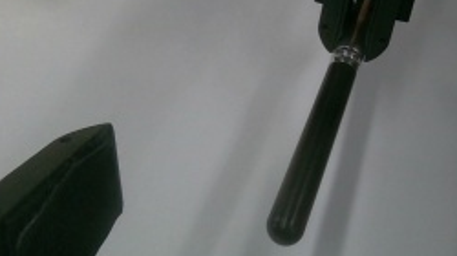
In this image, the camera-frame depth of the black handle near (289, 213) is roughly 12cm.
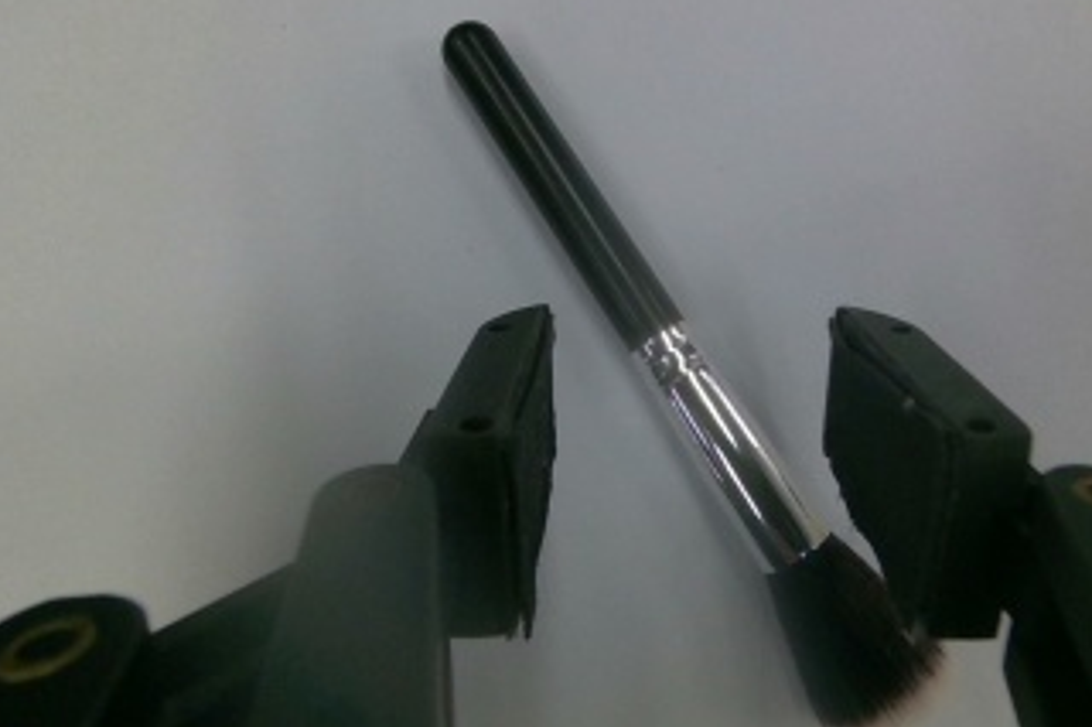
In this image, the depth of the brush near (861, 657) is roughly 12cm.
